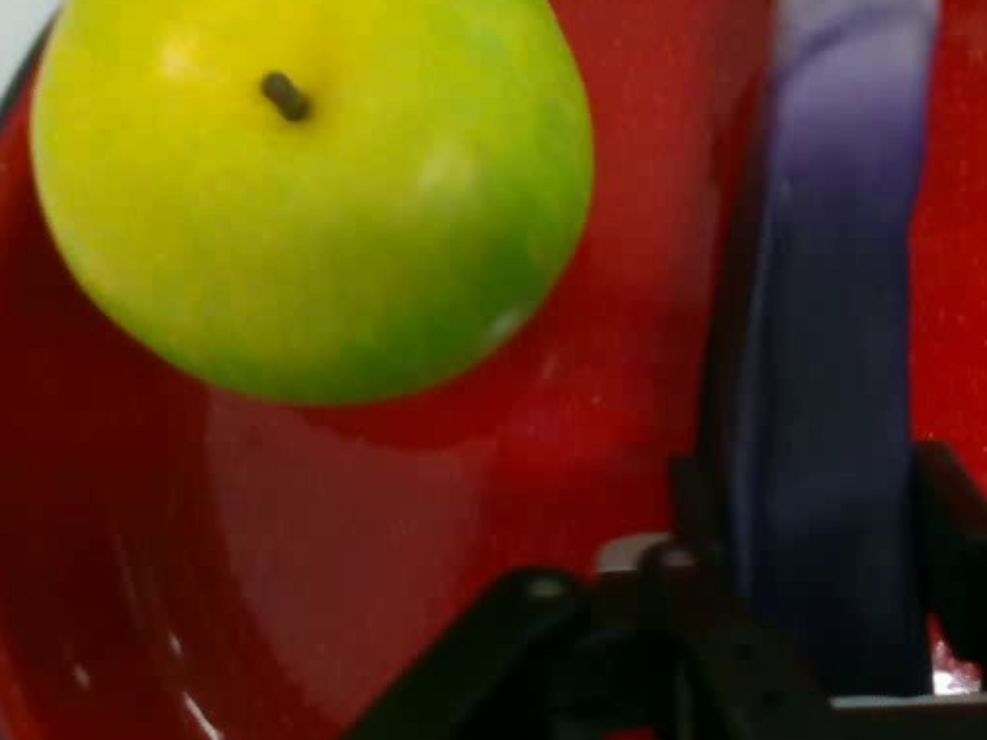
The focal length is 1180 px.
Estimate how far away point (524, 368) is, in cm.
22.3
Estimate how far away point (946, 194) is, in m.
0.224
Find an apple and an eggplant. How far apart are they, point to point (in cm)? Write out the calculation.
Apple: pixel (311, 147), depth: about 16.1 cm
Eggplant: pixel (833, 397), depth: about 18.1 cm
Offset across the image: about 8.2 cm
Depth offset = 18.1 - 16.1 = 2.0 cm
Distance = sqrt(offset across the image^2 + depth offset^2) = sqrt(8.2^2 + 2.0^2) = 8.4 cm
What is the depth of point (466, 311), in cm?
17.7
